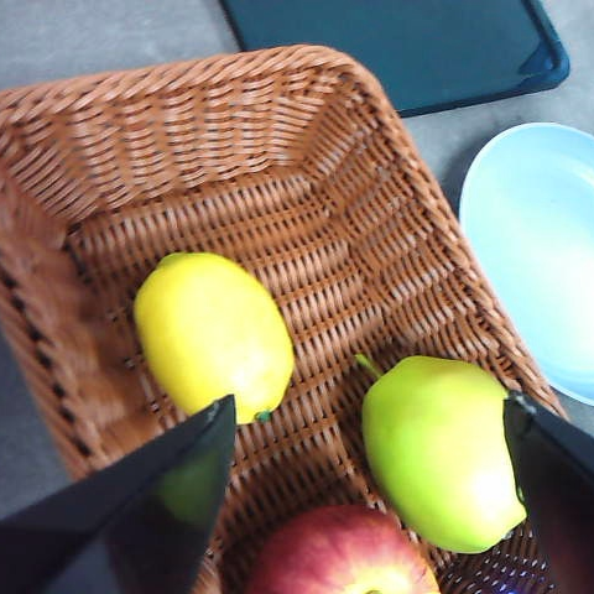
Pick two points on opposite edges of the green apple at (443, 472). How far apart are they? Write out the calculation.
Physical size ≈ 8.6 cm
Opposite edges: (426, 356), (456, 552)
Size in pixels = √((456 - 426)² + (552 - 356)²) = 198 px
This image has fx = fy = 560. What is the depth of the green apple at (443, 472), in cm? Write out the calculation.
Distance from the camera = focal length × physical size / size in pixels = 560 × 8.6 / 198 = 24.3 cm
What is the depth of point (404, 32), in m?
0.402
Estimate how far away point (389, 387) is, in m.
0.262
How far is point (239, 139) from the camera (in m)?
0.292
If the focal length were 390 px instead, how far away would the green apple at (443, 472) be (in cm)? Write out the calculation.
Distance from the camera = focal length × physical size / size in pixels = 390 × 8.6 / 198 = 16.9 cm
